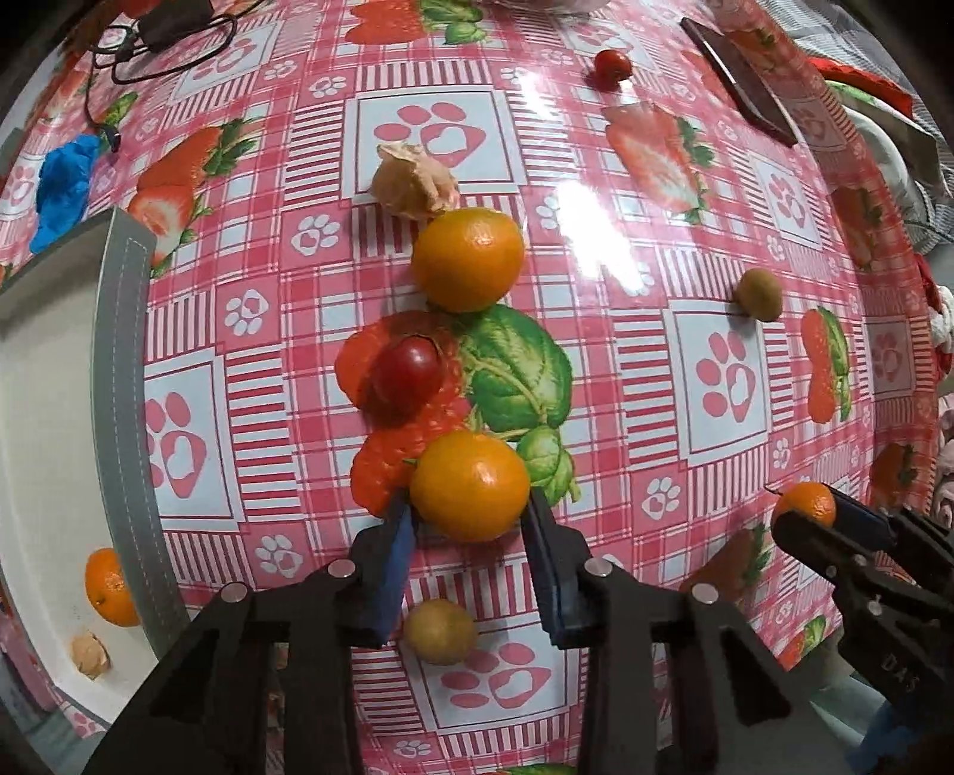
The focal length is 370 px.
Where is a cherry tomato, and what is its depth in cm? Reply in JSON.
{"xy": [409, 367], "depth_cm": 10.7}
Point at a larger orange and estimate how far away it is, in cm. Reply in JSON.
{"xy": [468, 254], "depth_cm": 9.9}
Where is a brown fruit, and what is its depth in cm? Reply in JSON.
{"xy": [439, 628], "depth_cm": 10.8}
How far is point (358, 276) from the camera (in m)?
0.123
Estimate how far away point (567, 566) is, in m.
0.081
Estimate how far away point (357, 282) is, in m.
0.123
